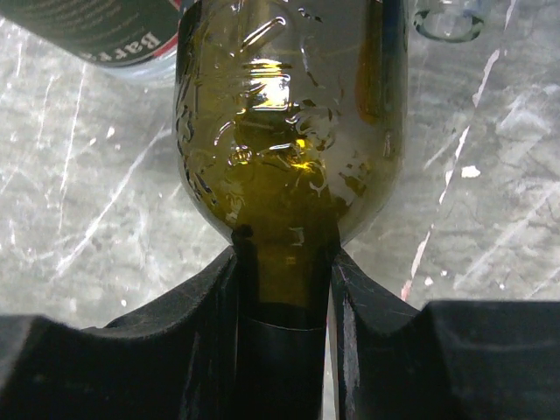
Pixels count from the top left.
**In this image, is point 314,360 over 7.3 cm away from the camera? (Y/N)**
Y

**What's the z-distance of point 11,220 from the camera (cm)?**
about 24.9 cm

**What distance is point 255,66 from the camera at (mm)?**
about 105 mm

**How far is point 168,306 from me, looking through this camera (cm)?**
about 8.8 cm

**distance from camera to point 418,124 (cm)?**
about 19.4 cm

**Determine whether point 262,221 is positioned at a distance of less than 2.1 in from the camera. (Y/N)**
N

